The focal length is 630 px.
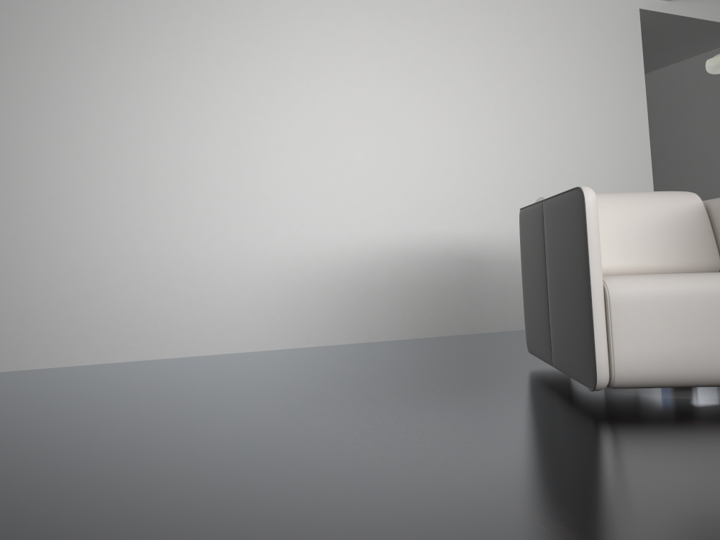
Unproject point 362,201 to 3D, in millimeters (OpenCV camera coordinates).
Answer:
(17, -394, 3633)

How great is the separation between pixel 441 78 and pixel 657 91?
3346 mm

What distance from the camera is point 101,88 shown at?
3.08m

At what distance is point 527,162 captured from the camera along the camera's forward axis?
4.08 metres

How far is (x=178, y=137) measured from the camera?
10.6 ft

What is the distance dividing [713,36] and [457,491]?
17.5ft

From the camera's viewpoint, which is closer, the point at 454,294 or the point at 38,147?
the point at 38,147

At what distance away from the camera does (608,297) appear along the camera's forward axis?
74.6 inches

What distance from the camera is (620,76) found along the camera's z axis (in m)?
4.41

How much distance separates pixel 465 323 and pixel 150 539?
2.96 metres

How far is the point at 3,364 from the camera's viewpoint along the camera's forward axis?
9.66 ft

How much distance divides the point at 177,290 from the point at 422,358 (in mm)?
1274

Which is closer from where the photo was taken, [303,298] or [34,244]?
[34,244]

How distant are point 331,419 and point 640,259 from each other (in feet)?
4.46

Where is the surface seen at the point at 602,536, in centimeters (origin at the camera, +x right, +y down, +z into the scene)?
(38, 42, 107)

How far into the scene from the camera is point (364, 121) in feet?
11.9

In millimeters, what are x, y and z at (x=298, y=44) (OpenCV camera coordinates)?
(-352, -1276, 3480)

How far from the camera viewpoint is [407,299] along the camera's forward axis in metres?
3.74

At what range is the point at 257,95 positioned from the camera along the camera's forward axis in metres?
3.39

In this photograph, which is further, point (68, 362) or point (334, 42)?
point (334, 42)

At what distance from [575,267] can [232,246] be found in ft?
6.26

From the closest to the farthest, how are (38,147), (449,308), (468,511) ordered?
(468,511) < (38,147) < (449,308)

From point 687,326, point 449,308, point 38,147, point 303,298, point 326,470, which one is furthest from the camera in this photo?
point 449,308
